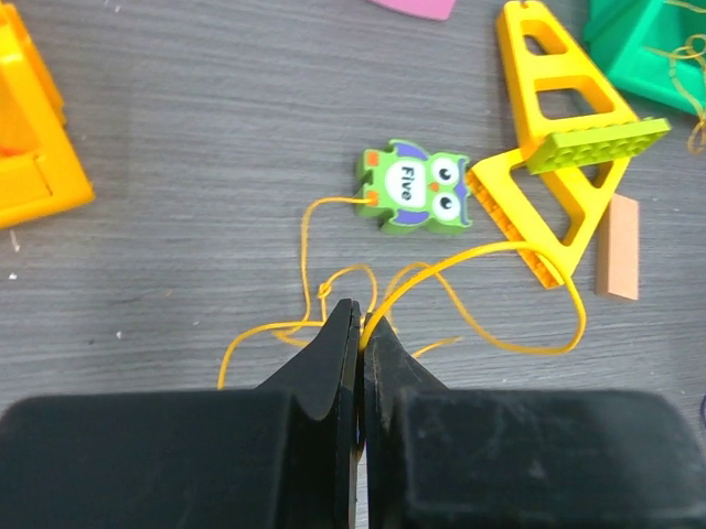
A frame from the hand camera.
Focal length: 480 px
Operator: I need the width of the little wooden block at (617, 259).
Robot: 3.0 cm.
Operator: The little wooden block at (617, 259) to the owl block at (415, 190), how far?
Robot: 15.6 cm.
